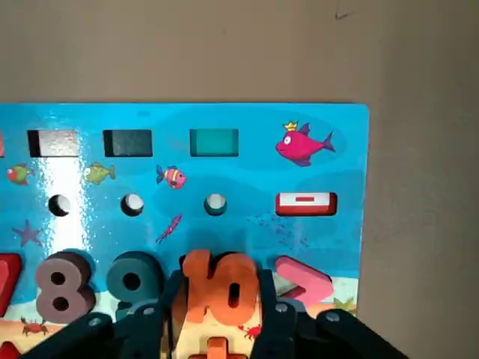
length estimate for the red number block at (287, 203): 3 centimeters
